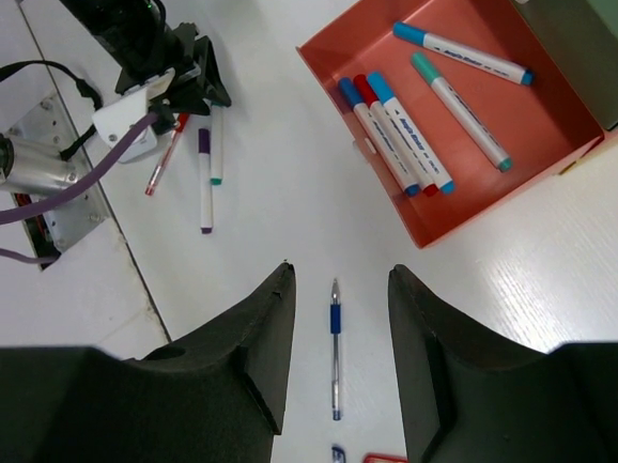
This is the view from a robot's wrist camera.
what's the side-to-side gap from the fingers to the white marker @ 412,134 6 centimetres right
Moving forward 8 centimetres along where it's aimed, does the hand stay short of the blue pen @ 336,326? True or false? true
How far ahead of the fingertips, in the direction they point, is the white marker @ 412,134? 19 centimetres
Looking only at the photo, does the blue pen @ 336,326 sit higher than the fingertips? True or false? false
